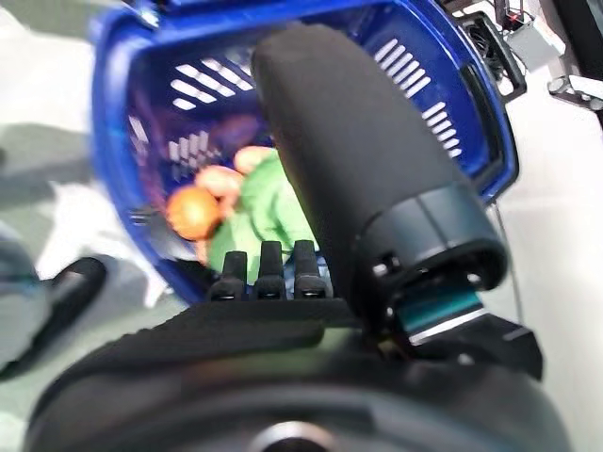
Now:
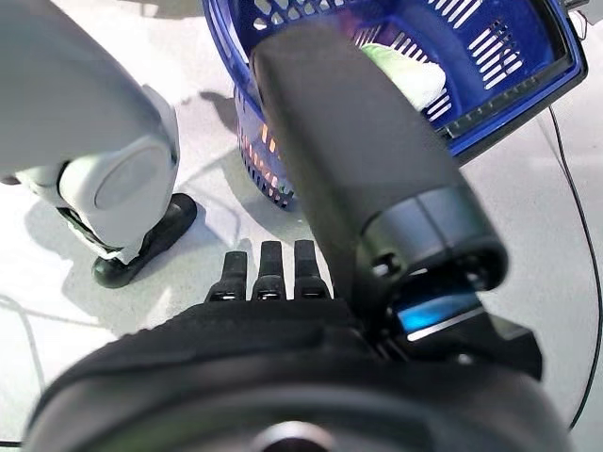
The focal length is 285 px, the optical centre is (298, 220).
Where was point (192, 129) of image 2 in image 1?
hidden
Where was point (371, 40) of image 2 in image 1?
hidden
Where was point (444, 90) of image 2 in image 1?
hidden
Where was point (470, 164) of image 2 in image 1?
hidden
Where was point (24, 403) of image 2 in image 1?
out of view
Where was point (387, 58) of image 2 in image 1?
hidden
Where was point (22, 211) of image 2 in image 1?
out of view
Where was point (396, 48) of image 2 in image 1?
hidden
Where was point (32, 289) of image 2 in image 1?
out of view
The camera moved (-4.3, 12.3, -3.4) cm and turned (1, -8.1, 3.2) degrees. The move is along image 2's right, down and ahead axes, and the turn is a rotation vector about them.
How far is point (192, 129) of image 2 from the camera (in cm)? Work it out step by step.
Same point in image 1: hidden, so can't triangulate
Estimated depth ≈ 56.2 cm
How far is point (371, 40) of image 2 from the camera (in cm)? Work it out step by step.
Same point in image 1: hidden, so can't triangulate
Estimated depth ≈ 55.4 cm
